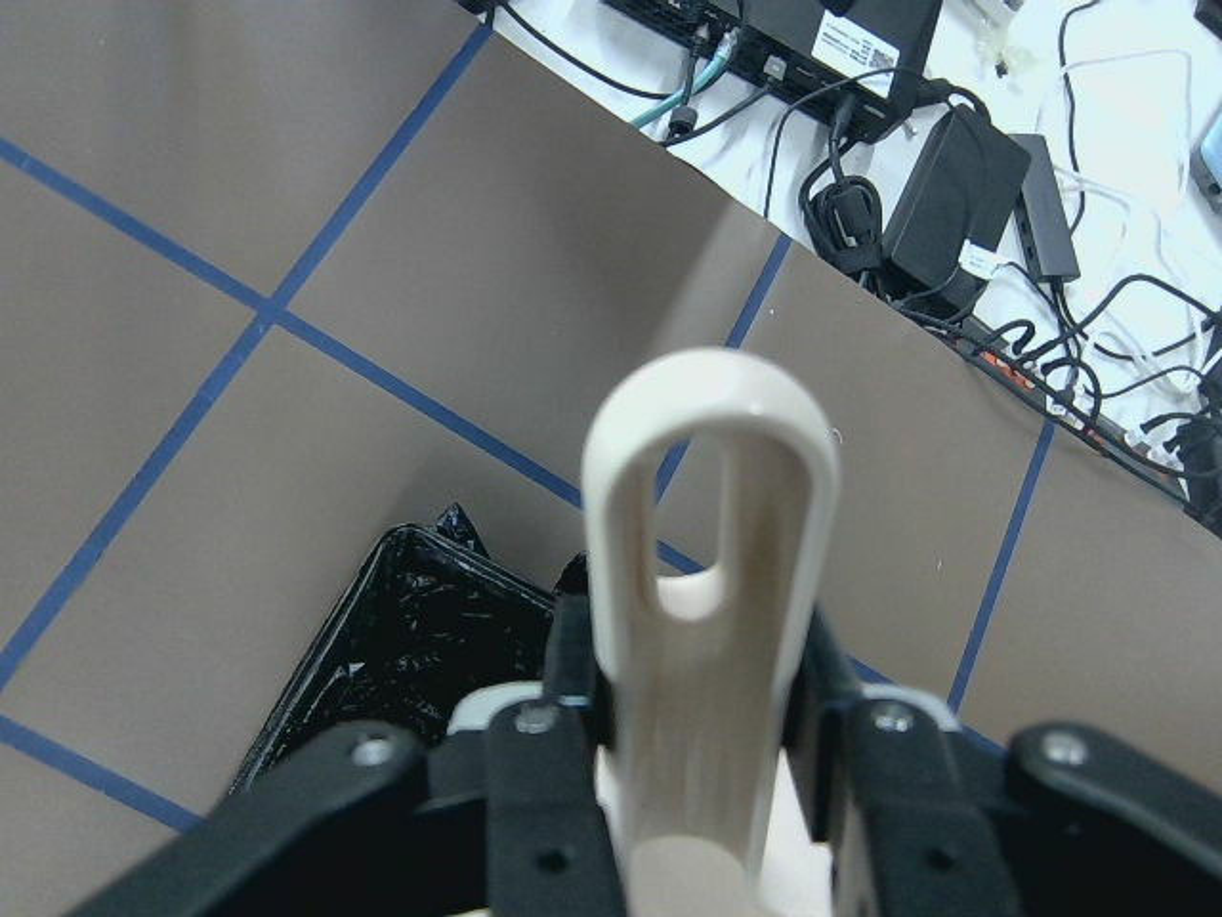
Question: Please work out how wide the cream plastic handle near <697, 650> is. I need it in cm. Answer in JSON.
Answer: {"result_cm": 3.2}

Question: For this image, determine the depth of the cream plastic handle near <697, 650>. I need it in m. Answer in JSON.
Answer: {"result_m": 0.150}

